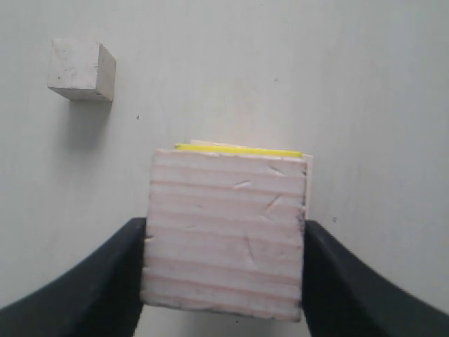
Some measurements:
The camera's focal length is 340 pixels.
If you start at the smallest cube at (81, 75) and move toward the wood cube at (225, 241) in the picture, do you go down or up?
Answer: down
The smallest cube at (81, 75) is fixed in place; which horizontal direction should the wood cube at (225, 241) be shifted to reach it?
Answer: left
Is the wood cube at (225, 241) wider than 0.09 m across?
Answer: no
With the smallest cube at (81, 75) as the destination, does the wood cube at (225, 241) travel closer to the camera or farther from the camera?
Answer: farther
